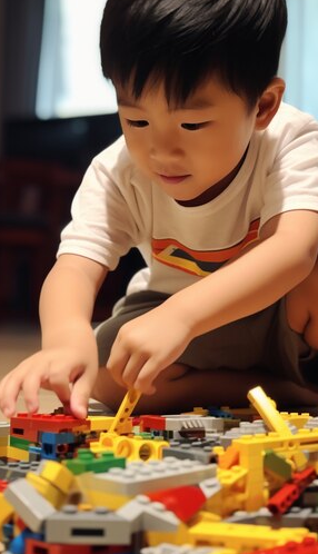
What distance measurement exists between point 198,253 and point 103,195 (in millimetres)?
134

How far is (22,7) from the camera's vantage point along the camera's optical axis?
529 cm

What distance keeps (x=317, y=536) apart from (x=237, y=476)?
7 cm

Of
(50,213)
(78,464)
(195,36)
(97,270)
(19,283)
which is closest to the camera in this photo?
(78,464)

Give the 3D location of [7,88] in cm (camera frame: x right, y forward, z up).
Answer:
(-88, 532, 109)

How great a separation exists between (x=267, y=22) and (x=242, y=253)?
0.29 metres

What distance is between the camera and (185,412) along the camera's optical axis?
1.18m

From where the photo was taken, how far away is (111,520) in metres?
0.53

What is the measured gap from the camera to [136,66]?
852 mm

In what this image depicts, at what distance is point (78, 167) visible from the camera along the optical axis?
14.0ft

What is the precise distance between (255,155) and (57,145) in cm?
350

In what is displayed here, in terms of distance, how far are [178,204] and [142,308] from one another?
0.20m

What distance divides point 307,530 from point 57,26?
16.2ft

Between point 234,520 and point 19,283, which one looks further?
point 19,283

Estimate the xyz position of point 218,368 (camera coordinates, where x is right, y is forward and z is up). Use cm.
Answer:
(8, 122, -12)

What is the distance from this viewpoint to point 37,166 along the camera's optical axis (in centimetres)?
389

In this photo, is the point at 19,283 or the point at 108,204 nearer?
the point at 108,204

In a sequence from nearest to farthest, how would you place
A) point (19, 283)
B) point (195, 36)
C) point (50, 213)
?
point (195, 36) < point (50, 213) < point (19, 283)

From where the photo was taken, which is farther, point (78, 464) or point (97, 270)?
point (97, 270)

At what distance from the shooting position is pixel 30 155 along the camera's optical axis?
15.0ft

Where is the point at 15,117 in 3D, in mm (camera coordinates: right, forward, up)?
(-819, 5232, 908)

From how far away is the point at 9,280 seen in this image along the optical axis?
429 centimetres

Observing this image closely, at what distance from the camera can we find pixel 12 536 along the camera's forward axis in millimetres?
583
